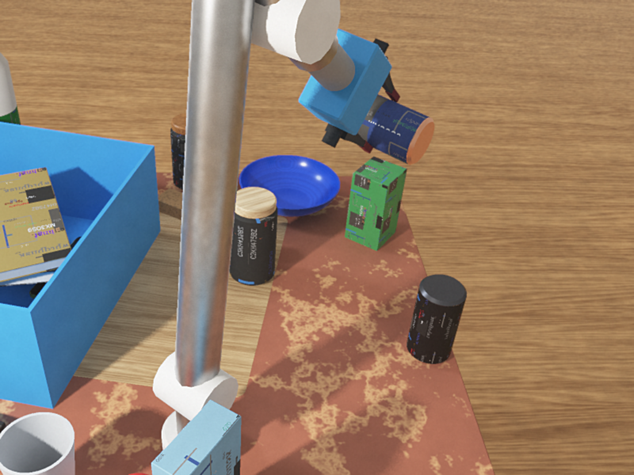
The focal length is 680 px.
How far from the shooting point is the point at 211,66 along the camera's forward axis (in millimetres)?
559

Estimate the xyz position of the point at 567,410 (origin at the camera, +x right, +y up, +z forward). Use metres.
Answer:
(0.663, -0.457, 1.797)

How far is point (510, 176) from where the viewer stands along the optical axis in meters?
2.756

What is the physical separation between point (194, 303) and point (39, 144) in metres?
0.590

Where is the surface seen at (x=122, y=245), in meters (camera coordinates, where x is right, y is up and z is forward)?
(-0.293, -0.013, 1.023)

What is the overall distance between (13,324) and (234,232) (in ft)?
1.159

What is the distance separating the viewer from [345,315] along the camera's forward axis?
41.63 inches

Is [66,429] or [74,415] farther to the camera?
[74,415]

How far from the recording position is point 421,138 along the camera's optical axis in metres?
0.861

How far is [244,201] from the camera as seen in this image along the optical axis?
1023mm

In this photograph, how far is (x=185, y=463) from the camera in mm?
623

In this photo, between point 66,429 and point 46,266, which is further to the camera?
point 46,266

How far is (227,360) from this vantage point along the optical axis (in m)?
0.963

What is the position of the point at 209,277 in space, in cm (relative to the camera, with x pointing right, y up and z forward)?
(-10.6, -3.9, 67.0)

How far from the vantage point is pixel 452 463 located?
0.856m

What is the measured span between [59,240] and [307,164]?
0.541m

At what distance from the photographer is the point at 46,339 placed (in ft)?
2.702

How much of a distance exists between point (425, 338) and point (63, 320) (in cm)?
48.6

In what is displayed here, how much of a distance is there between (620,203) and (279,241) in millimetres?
1927

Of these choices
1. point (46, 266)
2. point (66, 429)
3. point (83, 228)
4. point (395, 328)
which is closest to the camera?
point (66, 429)

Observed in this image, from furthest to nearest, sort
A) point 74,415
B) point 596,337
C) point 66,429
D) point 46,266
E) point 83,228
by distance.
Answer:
point 596,337 → point 83,228 → point 46,266 → point 74,415 → point 66,429

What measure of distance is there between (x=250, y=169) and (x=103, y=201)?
0.283 meters

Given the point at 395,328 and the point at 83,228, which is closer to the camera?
the point at 395,328
